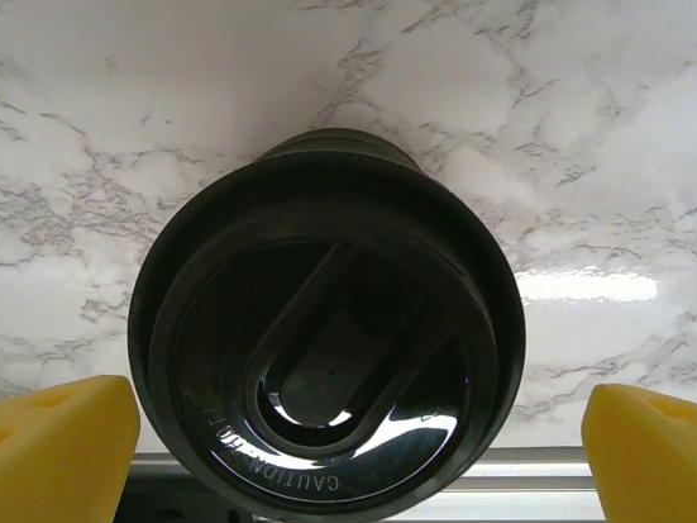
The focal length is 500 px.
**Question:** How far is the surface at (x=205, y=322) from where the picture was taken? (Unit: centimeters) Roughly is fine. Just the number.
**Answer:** 11

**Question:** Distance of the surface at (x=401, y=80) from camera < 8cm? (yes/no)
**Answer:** no

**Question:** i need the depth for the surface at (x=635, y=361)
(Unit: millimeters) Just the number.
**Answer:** 233

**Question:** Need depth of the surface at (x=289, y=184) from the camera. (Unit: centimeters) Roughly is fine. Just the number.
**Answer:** 10

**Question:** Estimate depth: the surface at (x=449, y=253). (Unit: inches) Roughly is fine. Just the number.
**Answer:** 4

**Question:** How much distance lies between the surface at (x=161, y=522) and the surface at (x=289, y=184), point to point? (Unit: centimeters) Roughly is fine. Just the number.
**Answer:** 25

